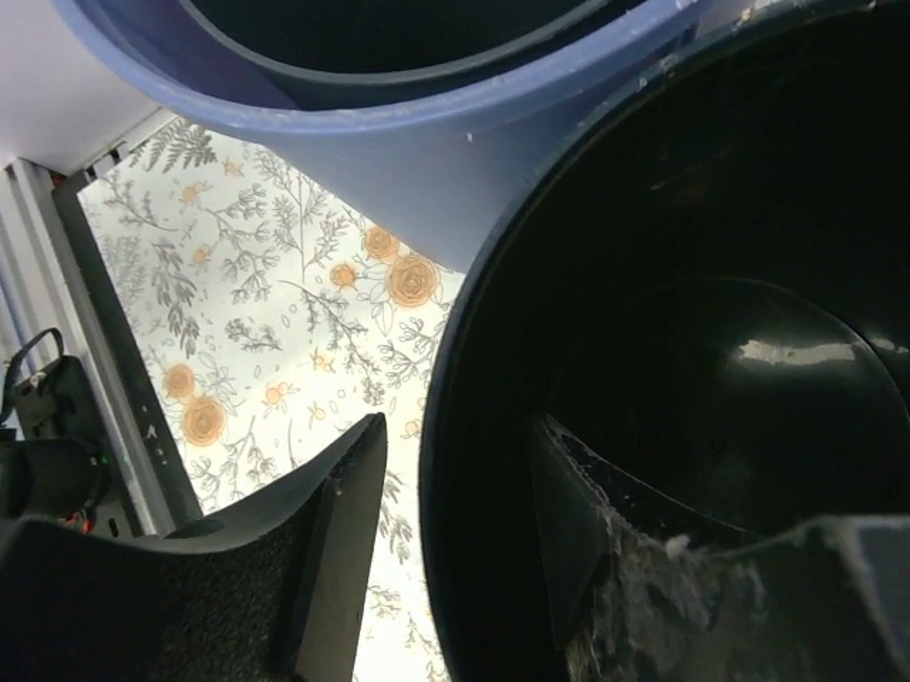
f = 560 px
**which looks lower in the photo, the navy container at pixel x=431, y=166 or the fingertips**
the fingertips

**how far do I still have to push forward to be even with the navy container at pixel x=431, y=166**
0.060 m

